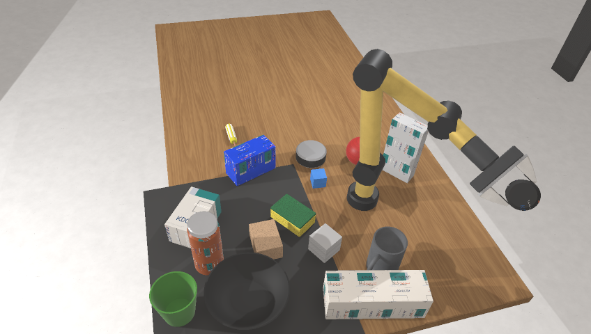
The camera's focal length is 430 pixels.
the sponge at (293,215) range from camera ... 103.1 cm
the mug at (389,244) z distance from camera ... 97.7 cm
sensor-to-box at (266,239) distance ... 97.0 cm
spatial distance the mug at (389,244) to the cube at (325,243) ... 14.7 cm
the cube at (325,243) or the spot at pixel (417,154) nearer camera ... The cube at (325,243)
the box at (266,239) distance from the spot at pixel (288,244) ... 6.9 cm
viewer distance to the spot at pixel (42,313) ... 176.1 cm
